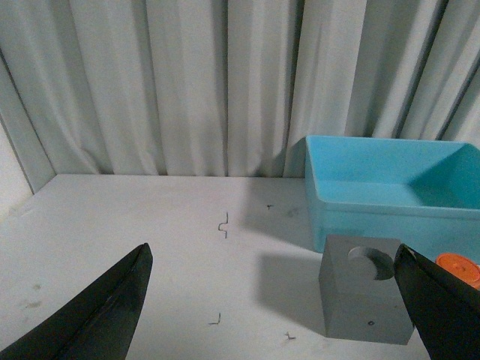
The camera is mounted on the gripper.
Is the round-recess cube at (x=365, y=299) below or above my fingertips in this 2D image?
below

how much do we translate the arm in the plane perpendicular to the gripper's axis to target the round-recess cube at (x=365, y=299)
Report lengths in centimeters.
right by 12.0; down by 18.4

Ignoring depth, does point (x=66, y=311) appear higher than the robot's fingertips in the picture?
no

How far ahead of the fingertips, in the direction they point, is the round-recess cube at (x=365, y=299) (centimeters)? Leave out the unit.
12.7

